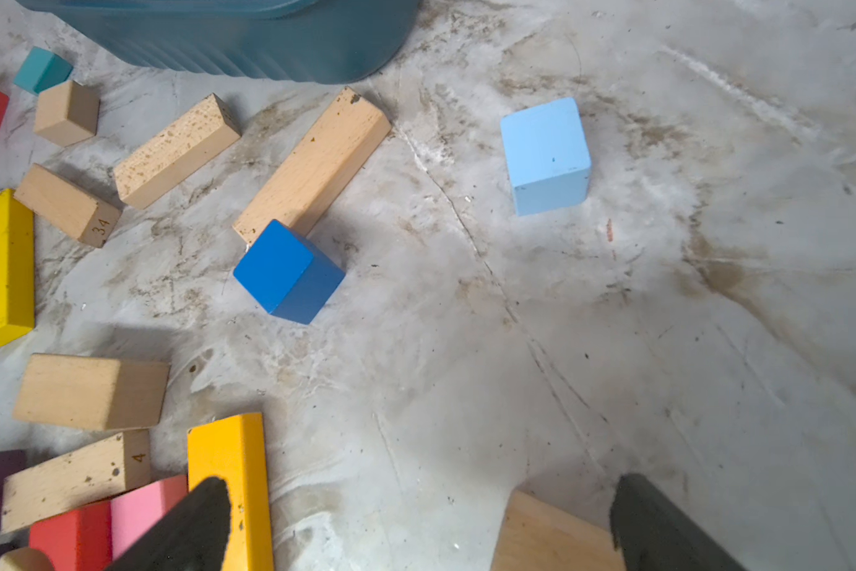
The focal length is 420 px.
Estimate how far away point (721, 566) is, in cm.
6.7
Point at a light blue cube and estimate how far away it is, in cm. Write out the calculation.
Pixel: (46, 70)
Endpoints: (32, 92), (55, 53)
Size in the image = sqrt((55 - 32)^2 + (92 - 53)^2) = 45 px
Real size: about 3.0 cm
Distance = focal length * real size / size in the image = 420 * 3.0 / 45 = 28.0 cm
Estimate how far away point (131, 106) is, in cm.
27.7
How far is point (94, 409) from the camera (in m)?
0.185
